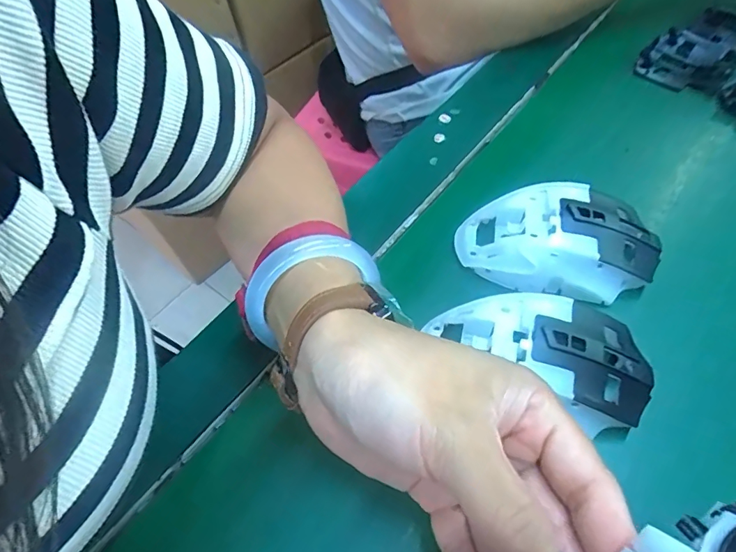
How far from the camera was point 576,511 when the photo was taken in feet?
0.49

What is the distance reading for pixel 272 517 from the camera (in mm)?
254

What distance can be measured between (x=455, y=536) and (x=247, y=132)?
0.726 ft

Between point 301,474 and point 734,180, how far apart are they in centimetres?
39.8

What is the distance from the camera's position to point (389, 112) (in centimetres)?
63.1

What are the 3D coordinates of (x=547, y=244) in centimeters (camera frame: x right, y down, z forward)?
(10.3, -1.8, 27.0)

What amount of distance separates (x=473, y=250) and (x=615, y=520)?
0.578 ft

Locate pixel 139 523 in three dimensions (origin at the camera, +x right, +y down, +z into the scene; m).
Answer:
(-0.118, 0.128, 0.243)

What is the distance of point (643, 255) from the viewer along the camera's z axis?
0.911ft

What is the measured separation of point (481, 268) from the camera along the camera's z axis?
0.29m

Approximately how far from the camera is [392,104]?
2.088 ft

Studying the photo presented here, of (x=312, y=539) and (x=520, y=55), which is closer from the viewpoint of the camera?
(x=312, y=539)

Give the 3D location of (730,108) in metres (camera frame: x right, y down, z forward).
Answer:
(0.277, -0.128, 0.359)

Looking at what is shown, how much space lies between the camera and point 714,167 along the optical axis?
38.4 cm

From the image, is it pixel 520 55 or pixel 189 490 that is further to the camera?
pixel 520 55

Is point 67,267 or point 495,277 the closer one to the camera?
point 67,267

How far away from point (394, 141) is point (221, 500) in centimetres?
54.2

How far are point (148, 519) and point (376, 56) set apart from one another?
0.56 m

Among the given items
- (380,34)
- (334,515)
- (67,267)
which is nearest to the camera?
(67,267)

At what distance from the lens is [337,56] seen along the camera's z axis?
26.04 inches

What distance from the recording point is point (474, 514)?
0.14m

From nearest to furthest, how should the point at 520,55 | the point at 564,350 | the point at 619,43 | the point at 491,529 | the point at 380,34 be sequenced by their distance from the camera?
the point at 491,529, the point at 564,350, the point at 619,43, the point at 520,55, the point at 380,34

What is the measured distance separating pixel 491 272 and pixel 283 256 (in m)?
0.13
